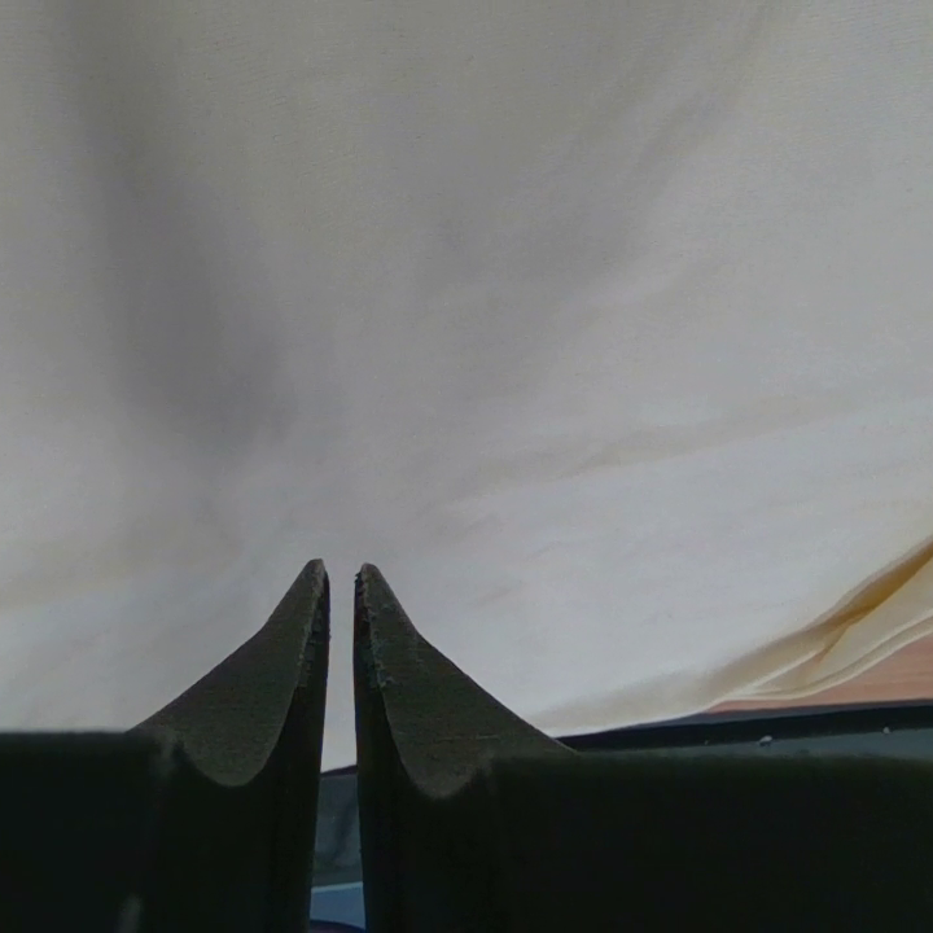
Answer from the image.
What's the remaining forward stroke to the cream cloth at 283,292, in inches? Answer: 1.4 inches.
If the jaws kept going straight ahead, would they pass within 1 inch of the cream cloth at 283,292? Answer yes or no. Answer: No.
